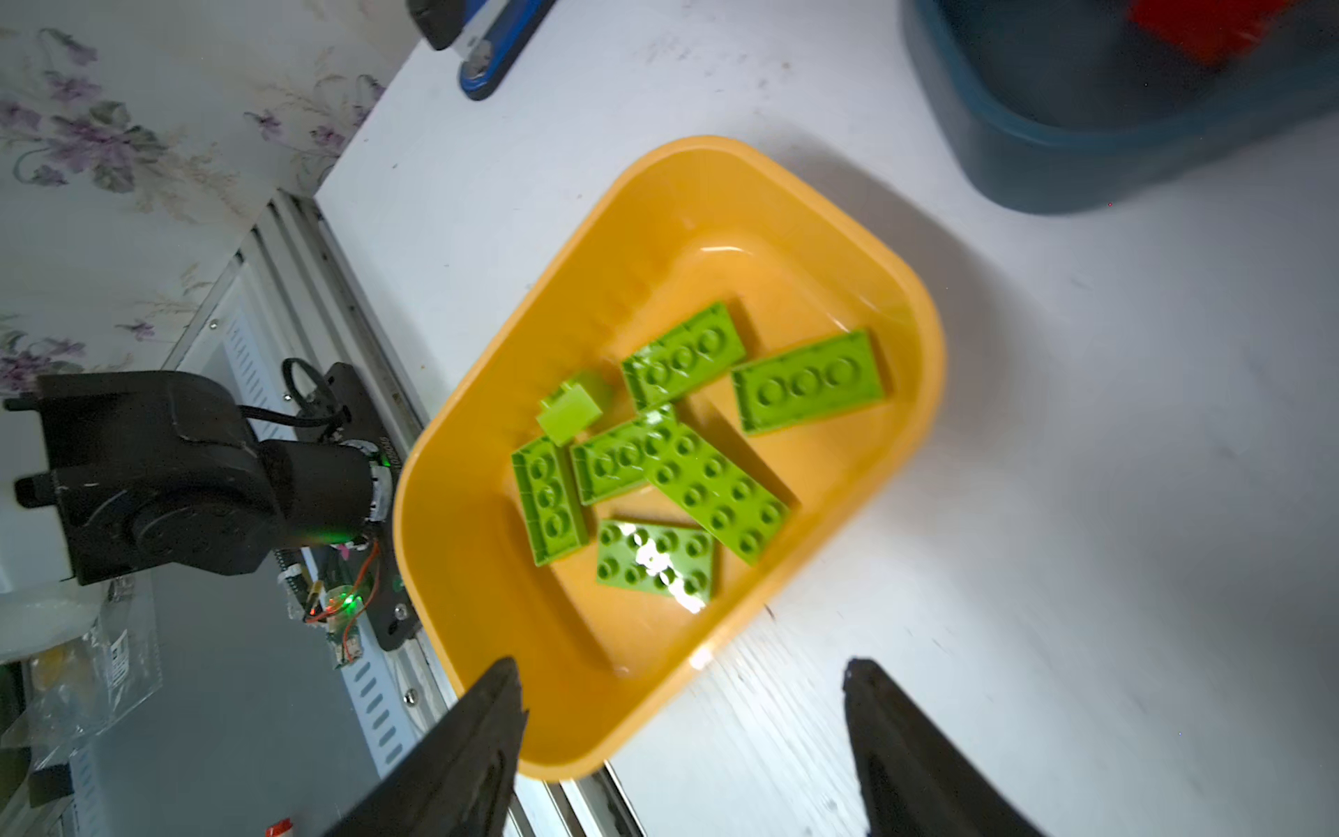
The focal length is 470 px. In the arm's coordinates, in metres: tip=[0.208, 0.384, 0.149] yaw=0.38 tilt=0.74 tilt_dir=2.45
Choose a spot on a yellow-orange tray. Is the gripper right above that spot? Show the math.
Yellow-orange tray: pixel (724, 145)
Where the gripper would land: (757, 606)
Error right in the image ≈ -0.009 m
Error up in the image ≈ 0.167 m
Image right, in the arm's axes = (cos(yaw), sin(yaw)) = (cos(0.38), sin(0.38)) = (0.929, 0.371)
Image up, in the arm's axes = (-sin(yaw), cos(yaw)) = (-0.371, 0.929)
Move = error right × image right + error up × image up = -0.009 × (0.929, 0.371) + 0.167 × (-0.371, 0.929) = (-0.070, 0.152) m
New position = tip + move = (0.208, 0.384) + (-0.070, 0.152) = (0.138, 0.536) m
Length of the move = √((-0.070)² + 0.152²) = 0.167 m
Lined up (within 0.02 m)? 0.167 ≥ 0.02, so no
